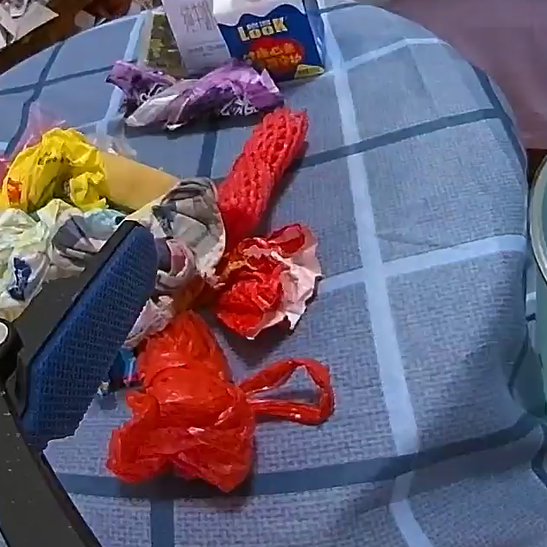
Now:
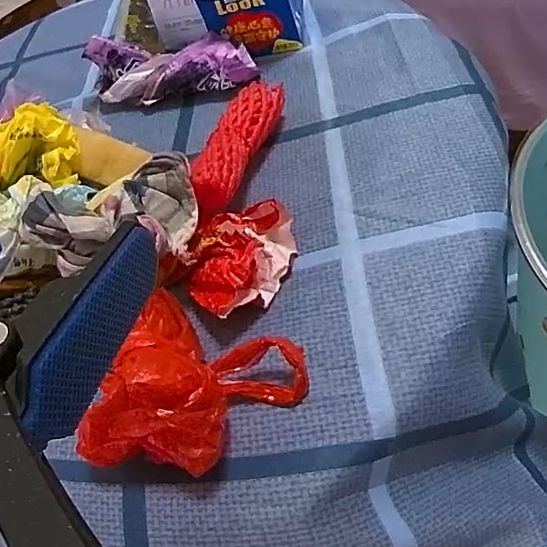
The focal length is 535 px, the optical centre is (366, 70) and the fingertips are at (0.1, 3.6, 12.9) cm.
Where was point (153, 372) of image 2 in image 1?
[185, 392]
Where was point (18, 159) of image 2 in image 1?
[46, 183]
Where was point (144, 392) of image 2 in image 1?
[177, 412]
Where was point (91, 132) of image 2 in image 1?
[117, 157]
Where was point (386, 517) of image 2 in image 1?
[407, 530]
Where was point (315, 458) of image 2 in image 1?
[340, 474]
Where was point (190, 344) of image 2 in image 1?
[218, 364]
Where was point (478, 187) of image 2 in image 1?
[499, 210]
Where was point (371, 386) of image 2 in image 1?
[394, 405]
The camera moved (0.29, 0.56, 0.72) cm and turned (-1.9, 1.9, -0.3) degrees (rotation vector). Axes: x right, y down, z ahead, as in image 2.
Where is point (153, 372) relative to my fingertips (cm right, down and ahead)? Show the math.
In image 1: (185, 392)
Lens distortion: too large to triangulate
Estimated depth ~ 15.8 cm
Right of the camera ~ -7.6 cm
Down from the camera ~ 10.8 cm
Offset = (right, down, depth) - fingertips = (-7.6, 10.8, 15.8) - (0.1, 3.6, 12.9) = (-7.7, 7.2, 2.9) cm
Between the fingers? no
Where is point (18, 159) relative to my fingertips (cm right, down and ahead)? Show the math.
In image 1: (46, 183)
Lens distortion: too large to triangulate
Estimated depth ~ 25.8 cm
Right of the camera ~ -20.1 cm
Down from the camera ~ 5.1 cm
Offset = (right, down, depth) - fingertips = (-20.1, 5.1, 25.8) - (0.1, 3.6, 12.9) = (-20.2, 1.5, 12.9) cm
Between the fingers? no
